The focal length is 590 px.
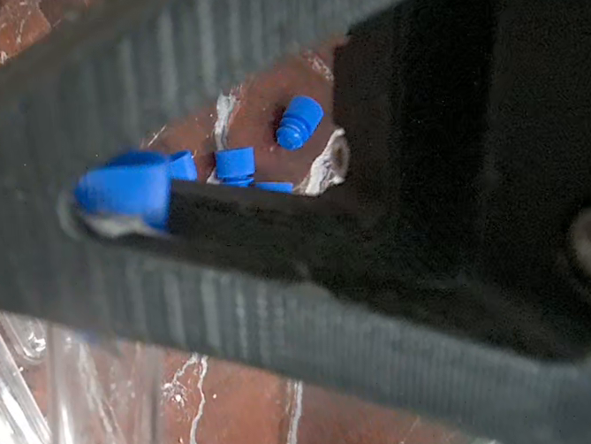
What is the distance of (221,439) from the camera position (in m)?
0.245

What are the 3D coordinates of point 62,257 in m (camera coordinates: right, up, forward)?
(-0.022, -0.003, 0.054)

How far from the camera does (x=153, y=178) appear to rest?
6.4 cm

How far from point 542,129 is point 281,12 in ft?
0.097

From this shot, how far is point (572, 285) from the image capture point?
6.8cm

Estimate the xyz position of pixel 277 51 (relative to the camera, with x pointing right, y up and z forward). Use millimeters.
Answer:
(-2, 13, 52)

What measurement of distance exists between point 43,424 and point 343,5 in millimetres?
178

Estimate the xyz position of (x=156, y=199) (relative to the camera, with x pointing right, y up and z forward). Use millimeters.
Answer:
(-15, 2, 65)

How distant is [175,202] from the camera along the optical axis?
7.7 centimetres

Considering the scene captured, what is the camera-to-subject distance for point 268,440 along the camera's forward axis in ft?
0.868

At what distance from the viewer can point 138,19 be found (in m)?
0.049

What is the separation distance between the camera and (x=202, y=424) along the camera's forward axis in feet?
0.780

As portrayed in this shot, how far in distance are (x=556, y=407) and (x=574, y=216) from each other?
0.017 m

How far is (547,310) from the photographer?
0.230ft

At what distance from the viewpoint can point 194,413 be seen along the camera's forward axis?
0.235m
